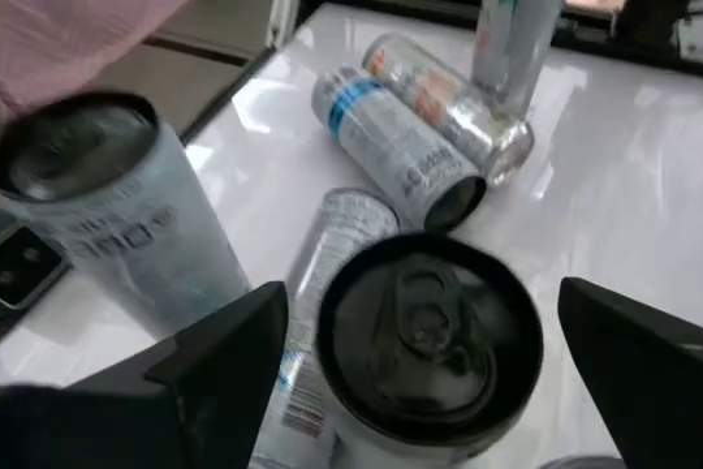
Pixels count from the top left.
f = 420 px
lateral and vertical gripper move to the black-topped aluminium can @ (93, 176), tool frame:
Left by 10.2 centimeters / up by 2.6 centimeters.
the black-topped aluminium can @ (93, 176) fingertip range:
11.0 centimeters.
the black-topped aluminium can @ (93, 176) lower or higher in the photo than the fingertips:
Higher.
